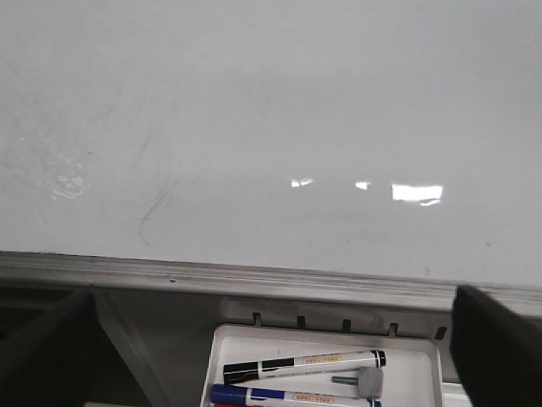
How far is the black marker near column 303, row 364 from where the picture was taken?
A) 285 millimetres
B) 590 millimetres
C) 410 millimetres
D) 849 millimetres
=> C
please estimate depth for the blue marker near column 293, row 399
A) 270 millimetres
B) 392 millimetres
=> B
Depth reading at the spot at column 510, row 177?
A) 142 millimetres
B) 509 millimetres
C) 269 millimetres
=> C
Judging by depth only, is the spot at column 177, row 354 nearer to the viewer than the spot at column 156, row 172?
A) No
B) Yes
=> A
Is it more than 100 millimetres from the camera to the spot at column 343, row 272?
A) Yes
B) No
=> A
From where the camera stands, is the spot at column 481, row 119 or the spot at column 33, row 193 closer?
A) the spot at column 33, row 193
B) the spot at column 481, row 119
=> B
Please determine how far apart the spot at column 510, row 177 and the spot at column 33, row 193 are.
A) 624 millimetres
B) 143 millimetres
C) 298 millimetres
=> C
